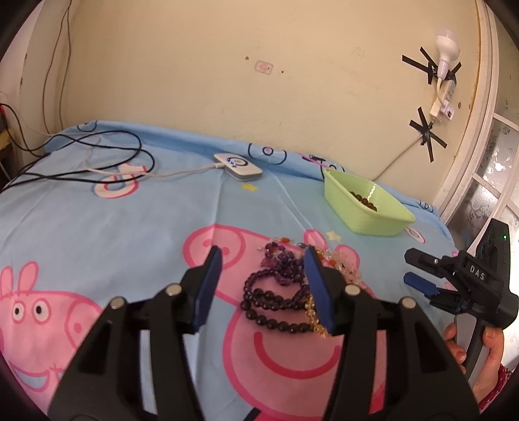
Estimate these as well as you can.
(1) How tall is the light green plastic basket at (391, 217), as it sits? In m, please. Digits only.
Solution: 0.052
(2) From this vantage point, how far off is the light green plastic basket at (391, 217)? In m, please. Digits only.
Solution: 0.274
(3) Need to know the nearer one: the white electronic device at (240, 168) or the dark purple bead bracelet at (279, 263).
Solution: dark purple bead bracelet
